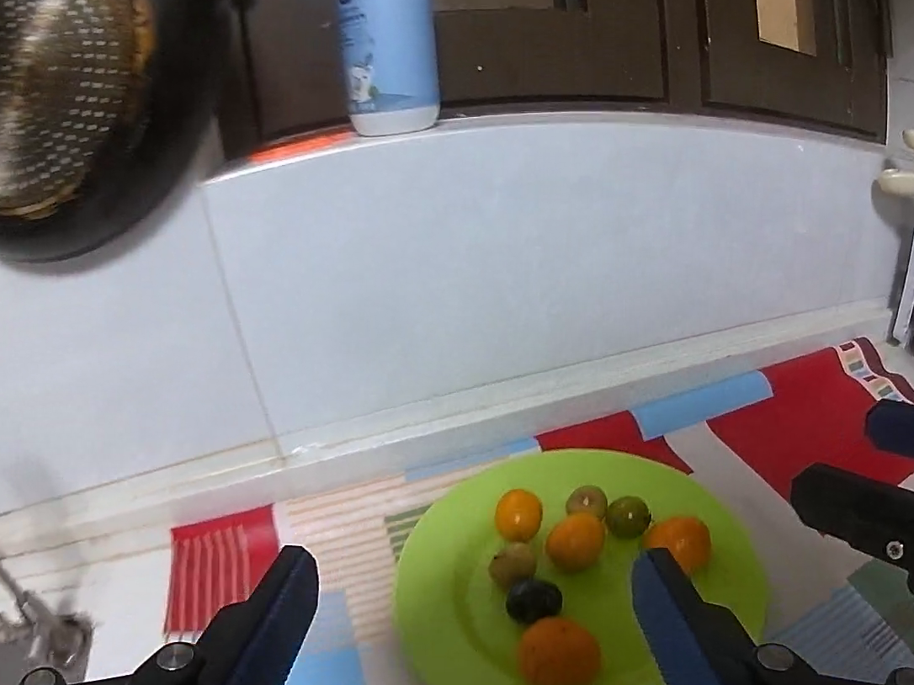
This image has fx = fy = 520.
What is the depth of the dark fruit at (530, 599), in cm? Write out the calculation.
True size: about 3.0 cm
Edge pixels: (505, 610), (559, 589)
Size in the image = sqrt((559 - 505)^2 + (610 - 589)^2) = 58 px
Distance from the camera = focal length * true size / size in the image = 520 * 3.0 / 58 = 26.9 cm
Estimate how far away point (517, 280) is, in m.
0.344
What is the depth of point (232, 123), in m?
0.284
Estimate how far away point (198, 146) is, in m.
0.232
